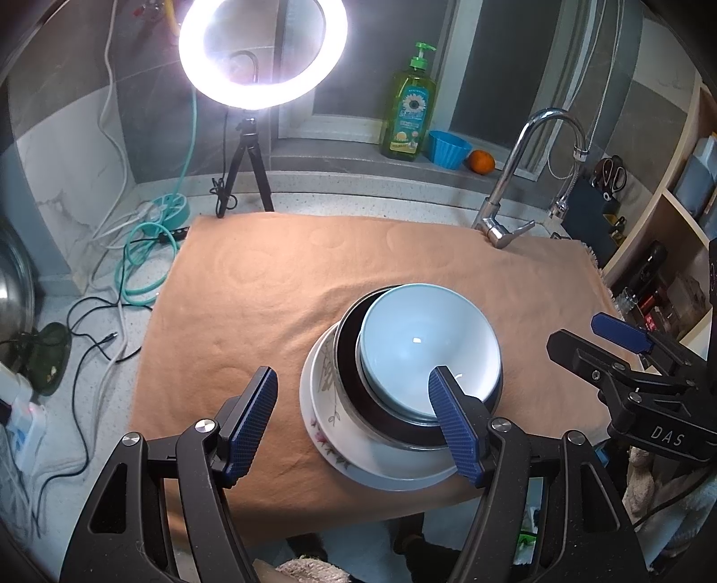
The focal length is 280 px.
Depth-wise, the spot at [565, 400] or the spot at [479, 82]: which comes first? spot at [565, 400]
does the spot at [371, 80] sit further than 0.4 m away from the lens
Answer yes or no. yes
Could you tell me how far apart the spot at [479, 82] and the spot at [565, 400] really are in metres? 0.732
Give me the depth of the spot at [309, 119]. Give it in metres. 0.555
